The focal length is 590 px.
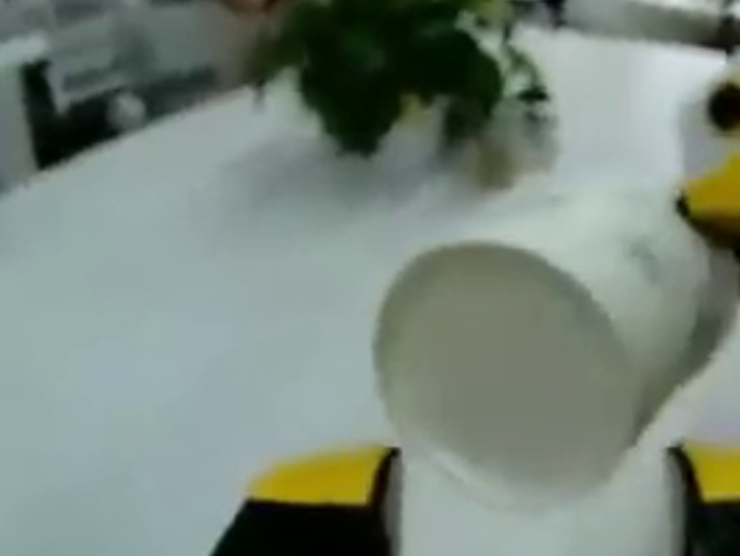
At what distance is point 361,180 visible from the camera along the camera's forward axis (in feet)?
2.87

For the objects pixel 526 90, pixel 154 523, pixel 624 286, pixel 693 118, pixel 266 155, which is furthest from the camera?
pixel 266 155

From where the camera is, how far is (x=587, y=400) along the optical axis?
0.10 metres

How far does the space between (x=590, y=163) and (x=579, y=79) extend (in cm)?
54.0

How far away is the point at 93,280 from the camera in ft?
2.26

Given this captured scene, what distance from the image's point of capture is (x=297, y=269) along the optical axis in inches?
26.83

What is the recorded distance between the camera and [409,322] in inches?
4.76

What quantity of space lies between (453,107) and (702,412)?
0.55 metres

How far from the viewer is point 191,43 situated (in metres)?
2.76

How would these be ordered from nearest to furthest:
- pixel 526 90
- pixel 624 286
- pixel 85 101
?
1. pixel 624 286
2. pixel 526 90
3. pixel 85 101

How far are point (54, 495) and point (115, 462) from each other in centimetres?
6.6

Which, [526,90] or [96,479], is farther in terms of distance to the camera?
[526,90]

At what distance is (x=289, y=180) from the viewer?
89.4 centimetres

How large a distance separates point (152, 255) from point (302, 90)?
0.31 m

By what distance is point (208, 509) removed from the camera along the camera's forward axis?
0.41m

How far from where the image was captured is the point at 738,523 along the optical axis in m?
0.07

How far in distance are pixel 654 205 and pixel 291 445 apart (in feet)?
1.27

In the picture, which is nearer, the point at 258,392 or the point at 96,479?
the point at 96,479

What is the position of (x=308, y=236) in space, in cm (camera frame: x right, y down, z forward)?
(-7.7, -5.1, 74.5)

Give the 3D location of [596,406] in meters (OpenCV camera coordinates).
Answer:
(0.040, 0.024, 0.100)

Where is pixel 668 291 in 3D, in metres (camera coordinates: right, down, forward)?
(0.061, 0.004, 0.111)

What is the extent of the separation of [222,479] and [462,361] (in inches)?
14.86

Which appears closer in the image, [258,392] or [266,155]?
[258,392]
